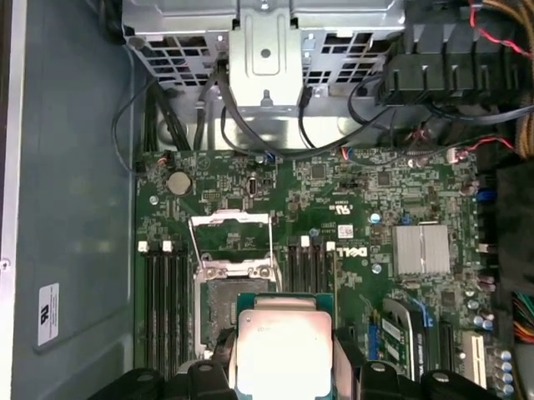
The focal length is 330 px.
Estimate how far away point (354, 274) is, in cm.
28.7
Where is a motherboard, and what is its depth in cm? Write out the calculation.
Position in the image: (382, 237)
Opposite edges: (135, 257), (483, 270)
Size in the image = sqrt((483 - 135)^2 + (270 - 257)^2) = 348 px
Physical size: about 30.4 cm
Depth = focal length * physical size / size in the image = 330 * 30.4 / 348 = 28.8 cm
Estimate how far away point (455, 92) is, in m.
0.227
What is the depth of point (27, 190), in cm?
15.0
